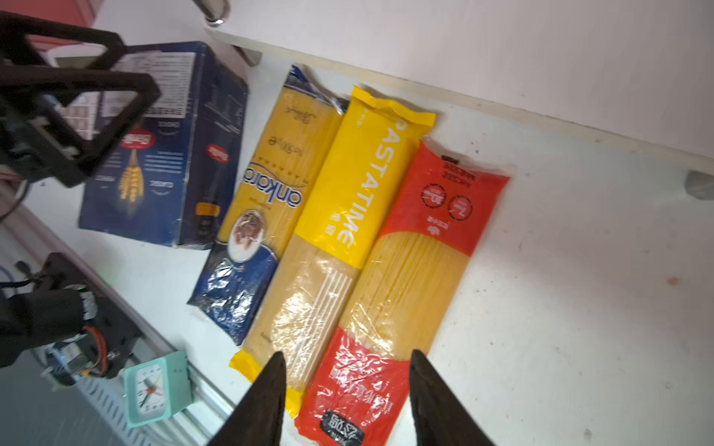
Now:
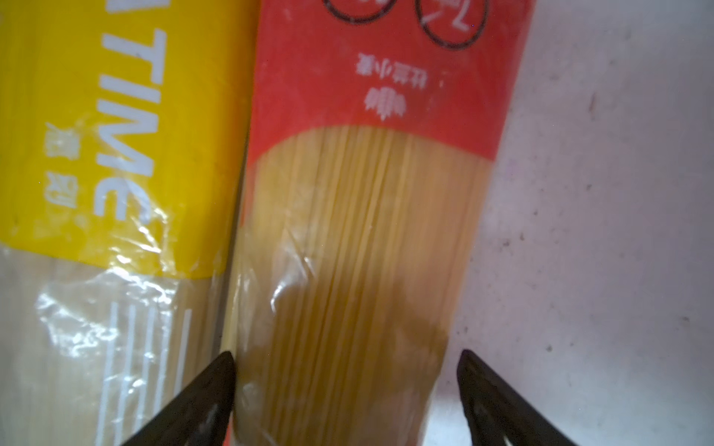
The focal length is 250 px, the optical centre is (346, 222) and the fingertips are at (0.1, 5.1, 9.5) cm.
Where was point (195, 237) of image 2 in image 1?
[361, 254]
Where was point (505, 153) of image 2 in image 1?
[481, 255]
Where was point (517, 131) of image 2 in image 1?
[487, 248]
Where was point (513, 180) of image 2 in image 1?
[484, 266]
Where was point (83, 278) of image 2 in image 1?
[325, 257]
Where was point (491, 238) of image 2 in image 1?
[471, 287]
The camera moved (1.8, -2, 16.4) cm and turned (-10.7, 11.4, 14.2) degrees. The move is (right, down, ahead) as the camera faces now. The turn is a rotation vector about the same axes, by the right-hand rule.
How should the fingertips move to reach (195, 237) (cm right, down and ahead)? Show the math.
In image 1: (361, 254)
Lens distortion: small
Without the rotation = (361, 254) rotated by (10.7, -11.4, -14.2) degrees = (313, 209)
Shift in x = 313 - 195 = 118 px
Pixels from centre = 313 - 346 = -33 px
Depth = (focal length × move right - pixels from centre × move ahead) / shift = (250 × 1.8 - (-33) × 16.4) / 118 = (450 - (-541.2)) / 118 = 991.2 / 118 = 8.4 cm
Right of the camera = (x - centre x) × depth / focal length = (195 - 346) × 8.4 / 250 = -5.1 cm
Down from the camera = (y - centre y) × depth / focal length = (237 - 222) × 8.4 / 250 = 0.5 cm
From the fingertips = (right, down, depth) - fingertips = (-5.1, 0.5, 8.4) - (0.1, 5.1, 9.5) = (-5.2, -4.6, -1.1) cm
Between the fingers? no
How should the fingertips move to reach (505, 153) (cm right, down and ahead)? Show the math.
In image 1: (481, 255)
Lens distortion: small
Without the rotation = (481, 255) rotated by (10.7, -11.4, -14.2) degrees = (421, 182)
Shift in x = 421 - 505 = -84 px
Pixels from centre = 421 - 346 = 75 px
Depth = (focal length × move right - pixels from centre × move ahead) / shift = (250 × 1.8 - 75 × 16.4) / (-84) = (450 - 1230) / (-84) = -780 / (-84) = 9.3 cm
Right of the camera ≈ 6.0 cm
Down from the camera ≈ -2.4 cm
From the fingertips = (right, down, depth) - fingertips = (6.0, -2.4, 9.3) - (0.1, 5.1, 9.5) = (5.9, -7.5, -0.2) cm
Between the fingers? no
